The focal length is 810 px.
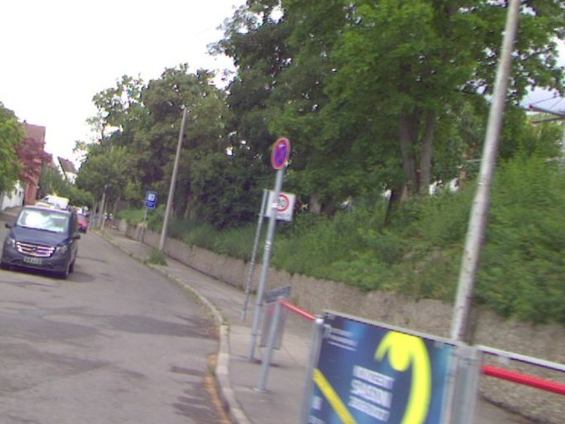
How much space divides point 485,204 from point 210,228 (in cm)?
3173

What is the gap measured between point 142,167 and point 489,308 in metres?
41.3

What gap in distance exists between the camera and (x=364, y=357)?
6.29 metres

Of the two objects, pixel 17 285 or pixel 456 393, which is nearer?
pixel 456 393

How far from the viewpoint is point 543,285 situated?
10.8 metres

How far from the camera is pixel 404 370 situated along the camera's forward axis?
5.74 meters

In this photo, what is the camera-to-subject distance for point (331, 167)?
24.7 meters

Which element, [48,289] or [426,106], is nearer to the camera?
[48,289]

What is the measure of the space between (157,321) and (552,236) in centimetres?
715

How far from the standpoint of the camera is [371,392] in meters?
6.15

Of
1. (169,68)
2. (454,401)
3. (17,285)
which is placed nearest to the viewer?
(454,401)

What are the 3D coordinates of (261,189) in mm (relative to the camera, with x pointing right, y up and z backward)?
(-1109, 1073, -40199)

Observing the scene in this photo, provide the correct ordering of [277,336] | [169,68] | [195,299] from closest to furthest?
[277,336] → [195,299] → [169,68]

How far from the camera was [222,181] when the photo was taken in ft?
135

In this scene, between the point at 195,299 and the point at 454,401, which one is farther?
the point at 195,299

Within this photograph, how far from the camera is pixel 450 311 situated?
14.5 meters

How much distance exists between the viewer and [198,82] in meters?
52.6

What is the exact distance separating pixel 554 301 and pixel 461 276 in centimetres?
454

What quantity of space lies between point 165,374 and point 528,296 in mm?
5233

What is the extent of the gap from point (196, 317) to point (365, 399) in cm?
1284

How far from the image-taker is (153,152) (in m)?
51.1

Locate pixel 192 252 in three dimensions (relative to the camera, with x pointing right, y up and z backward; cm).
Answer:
(-523, -221, -4654)

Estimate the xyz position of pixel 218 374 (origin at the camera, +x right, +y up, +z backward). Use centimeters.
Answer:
(-81, -195, -1014)
